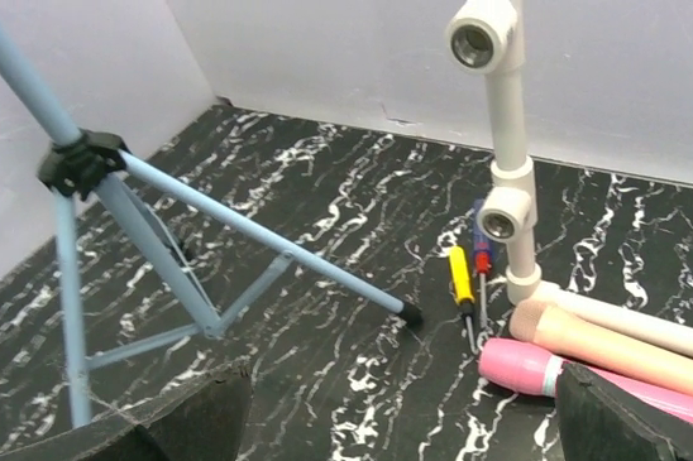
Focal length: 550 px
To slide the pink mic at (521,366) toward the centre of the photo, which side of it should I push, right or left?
Right

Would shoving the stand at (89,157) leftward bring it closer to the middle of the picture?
No

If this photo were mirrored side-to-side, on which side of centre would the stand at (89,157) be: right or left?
Right

